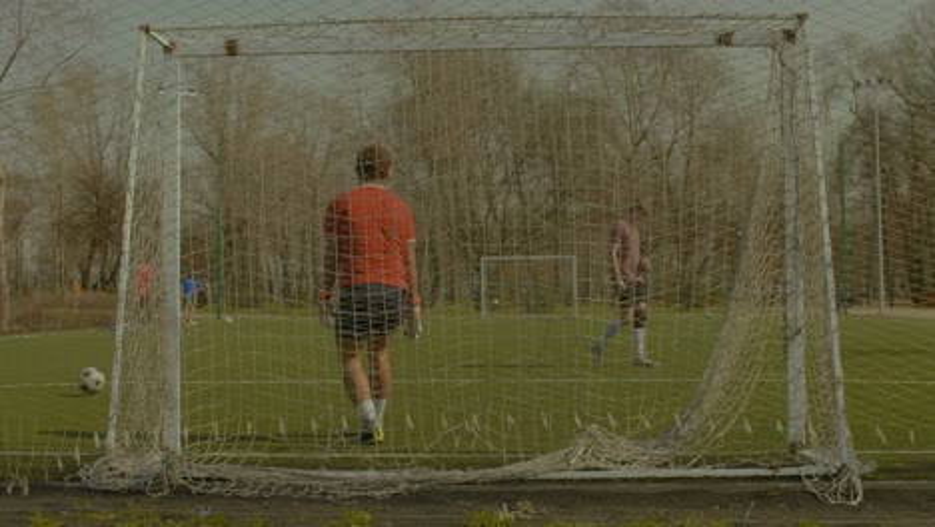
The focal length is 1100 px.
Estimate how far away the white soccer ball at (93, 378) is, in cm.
1000.0
